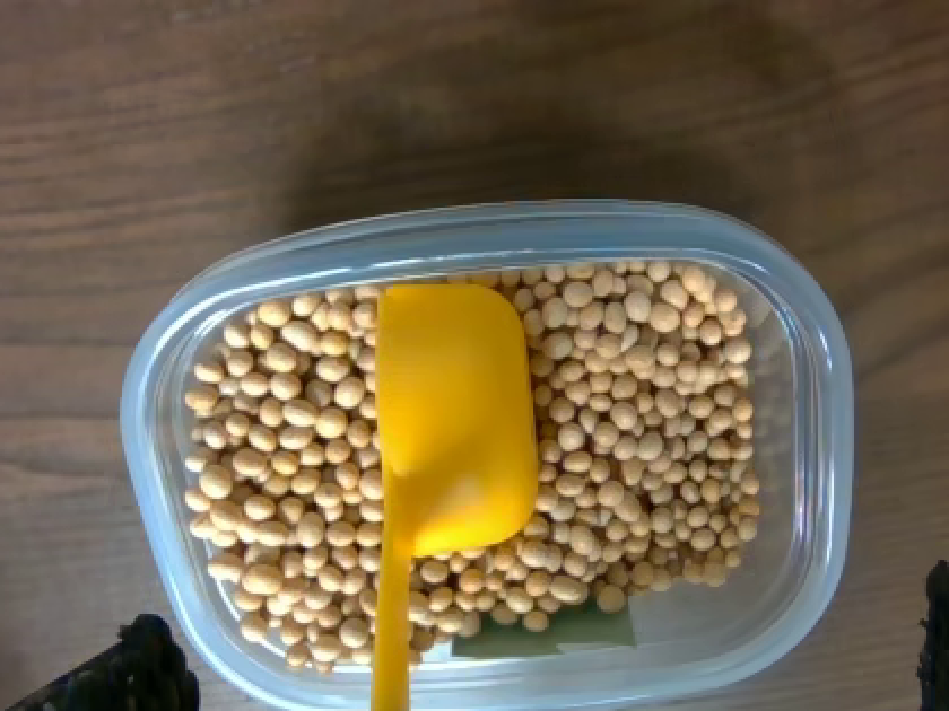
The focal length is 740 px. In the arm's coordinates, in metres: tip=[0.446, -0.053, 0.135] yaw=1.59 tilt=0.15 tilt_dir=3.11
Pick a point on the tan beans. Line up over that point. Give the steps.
Tan beans: pixel (629, 429)
Going straight down, the gripper lands at: (530, 476)
Gap right in the image ≈ 0.025 m
Gap up in the image ≈ 0.003 m
Image right, in the arm's axes = (cos(yaw), sin(yaw)) = (cos(1.59), sin(1.59)) = (-0.019, 1.000)
Image up, in the arm's axes = (-sin(yaw), cos(yaw)) = (-1.000, -0.019)
Move = gap right × image right + gap up × image up = 0.025 × (-0.019, 1.000) + 0.003 × (-1.000, -0.019) = (-0.003, 0.025) m
New position = tip + move = (0.446, -0.053) + (-0.003, 0.025) = (0.443, -0.028) m
Distance to move = √((-0.003)² + 0.025²) = 0.025 m
Lined up to begin with (within 0.02 m)? 0.025 ≥ 0.02, so no
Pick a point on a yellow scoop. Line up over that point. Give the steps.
Yellow scoop: pixel (453, 418)
Going straight down, the gripper lands at: (530, 476)
Gap right in the image ≈ -0.017 m
Gap up in the image ≈ 0.014 m
Image right, in the arm's axes = (cos(yaw), sin(yaw)) = (cos(1.59), sin(1.59)) = (-0.019, 1.000)
Image up, in the arm's axes = (-sin(yaw), cos(yaw)) = (-1.000, -0.019)
Move = gap right × image right + gap up × image up = -0.017 × (-0.019, 1.000) + 0.014 × (-1.000, -0.019) = (-0.014, -0.017) m
New position = tip + move = (0.446, -0.053) + (-0.014, -0.017) = (0.432, -0.070) m
Distance to move = √((-0.014)² + (-0.017)²) = 0.022 m
Lined up to begin with (within 0.02 m)? 0.022 ≥ 0.02, so no
